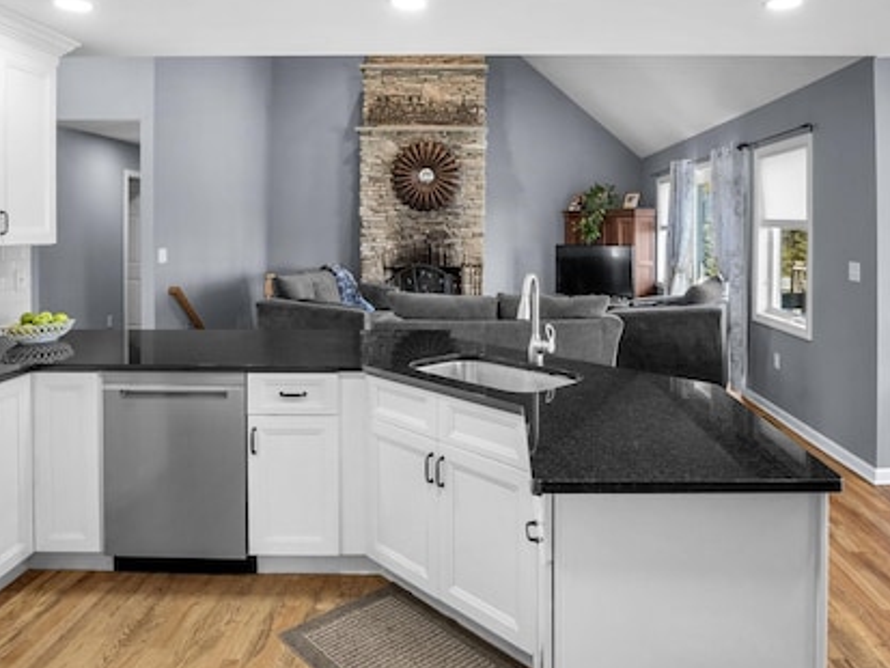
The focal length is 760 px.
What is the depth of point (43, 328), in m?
3.271
